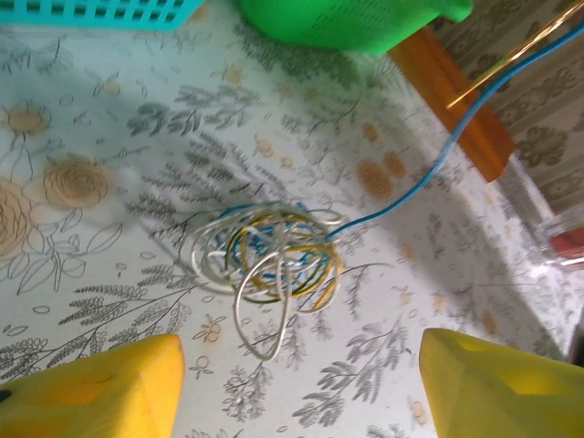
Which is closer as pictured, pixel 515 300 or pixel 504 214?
pixel 515 300

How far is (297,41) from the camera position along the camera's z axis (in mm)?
309

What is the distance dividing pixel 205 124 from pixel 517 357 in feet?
0.681

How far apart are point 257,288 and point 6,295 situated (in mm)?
107

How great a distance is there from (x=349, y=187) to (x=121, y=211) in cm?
16.9

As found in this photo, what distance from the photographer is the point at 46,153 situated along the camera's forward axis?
0.168m

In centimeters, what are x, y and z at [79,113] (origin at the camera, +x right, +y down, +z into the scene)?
(-11.3, -5.6, 18.5)

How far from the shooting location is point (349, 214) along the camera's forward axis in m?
0.270

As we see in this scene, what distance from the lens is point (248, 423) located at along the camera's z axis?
0.167 meters

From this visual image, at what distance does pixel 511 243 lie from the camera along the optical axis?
40.1cm

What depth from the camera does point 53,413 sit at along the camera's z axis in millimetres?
59

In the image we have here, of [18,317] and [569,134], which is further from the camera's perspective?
[569,134]

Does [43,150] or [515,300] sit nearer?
[43,150]

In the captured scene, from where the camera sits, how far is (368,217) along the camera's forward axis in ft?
0.903

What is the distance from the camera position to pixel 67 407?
0.198 ft

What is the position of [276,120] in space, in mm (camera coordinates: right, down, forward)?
(-14, -74, 268)

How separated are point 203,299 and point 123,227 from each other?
2.08 inches
